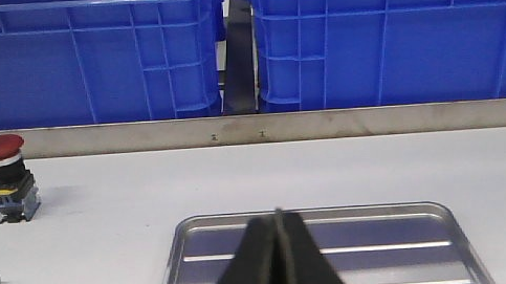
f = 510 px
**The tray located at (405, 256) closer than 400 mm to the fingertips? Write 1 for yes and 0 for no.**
1

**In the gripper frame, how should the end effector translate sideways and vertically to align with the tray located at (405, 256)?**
106 mm right and 179 mm down

